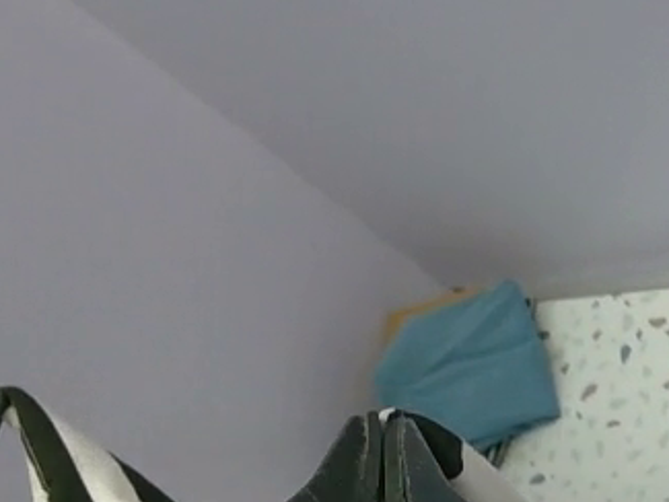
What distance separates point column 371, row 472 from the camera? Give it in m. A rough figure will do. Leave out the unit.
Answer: 0.11
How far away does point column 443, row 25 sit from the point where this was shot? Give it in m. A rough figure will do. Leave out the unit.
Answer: 0.67
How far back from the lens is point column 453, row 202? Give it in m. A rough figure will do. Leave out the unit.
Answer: 0.90
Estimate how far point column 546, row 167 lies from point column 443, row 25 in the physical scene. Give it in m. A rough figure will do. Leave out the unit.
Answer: 0.18
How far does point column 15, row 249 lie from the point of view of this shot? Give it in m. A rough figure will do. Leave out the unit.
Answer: 0.81
